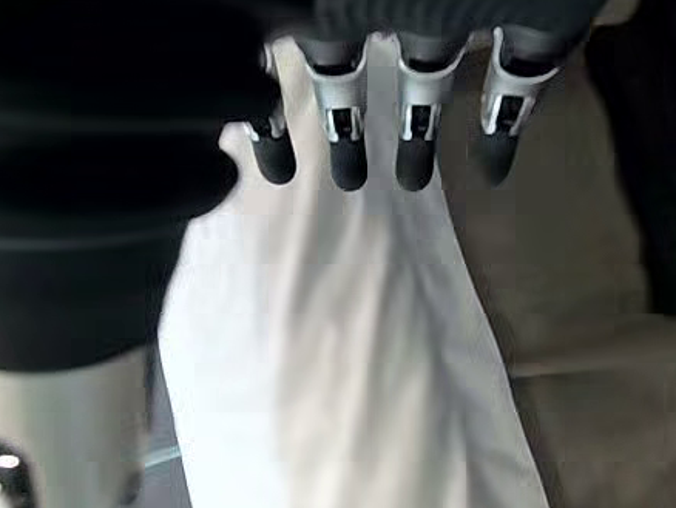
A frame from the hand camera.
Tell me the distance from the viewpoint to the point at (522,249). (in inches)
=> 14.5 in.
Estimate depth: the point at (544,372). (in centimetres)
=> 35.1 cm.
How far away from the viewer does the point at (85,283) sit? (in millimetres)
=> 67 mm.
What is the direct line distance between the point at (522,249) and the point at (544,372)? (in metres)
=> 0.092 m.
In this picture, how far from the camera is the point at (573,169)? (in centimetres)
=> 40.0 cm.
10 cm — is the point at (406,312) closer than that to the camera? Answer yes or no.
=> No.
